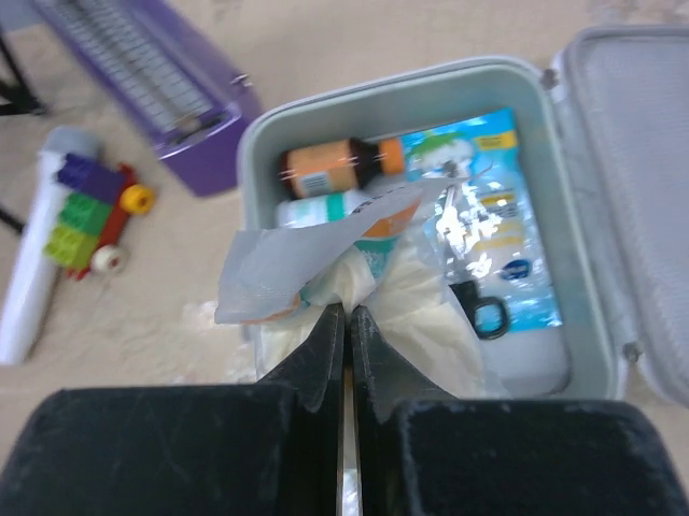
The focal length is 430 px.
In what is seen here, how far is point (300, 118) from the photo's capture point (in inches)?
12.66

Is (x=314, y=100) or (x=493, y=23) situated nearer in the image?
(x=314, y=100)

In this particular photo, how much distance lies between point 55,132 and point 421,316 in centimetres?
42.4

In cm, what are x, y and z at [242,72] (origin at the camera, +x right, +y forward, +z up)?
(-10.1, 38.5, 17.6)

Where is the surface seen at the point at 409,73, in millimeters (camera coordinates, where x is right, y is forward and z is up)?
(40, 299, 136)

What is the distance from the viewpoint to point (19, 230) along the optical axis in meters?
0.406

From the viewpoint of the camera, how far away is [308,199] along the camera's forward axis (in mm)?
341

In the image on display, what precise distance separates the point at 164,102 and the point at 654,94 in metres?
0.338

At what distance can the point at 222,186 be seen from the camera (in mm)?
395

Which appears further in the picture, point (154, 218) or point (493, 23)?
point (154, 218)

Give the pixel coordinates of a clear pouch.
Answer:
[323,263]

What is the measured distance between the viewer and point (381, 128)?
354 millimetres

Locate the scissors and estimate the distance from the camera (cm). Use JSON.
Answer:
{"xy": [483, 312], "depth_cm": 32.6}

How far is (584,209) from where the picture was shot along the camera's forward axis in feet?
0.868

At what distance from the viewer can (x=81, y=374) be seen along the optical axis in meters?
0.403

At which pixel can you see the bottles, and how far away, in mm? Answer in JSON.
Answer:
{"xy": [323, 167], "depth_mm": 335}

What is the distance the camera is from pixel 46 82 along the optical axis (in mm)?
467

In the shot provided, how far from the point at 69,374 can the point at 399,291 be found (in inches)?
15.86

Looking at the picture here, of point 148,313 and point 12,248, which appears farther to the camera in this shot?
point 12,248

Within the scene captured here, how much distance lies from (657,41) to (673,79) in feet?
0.099
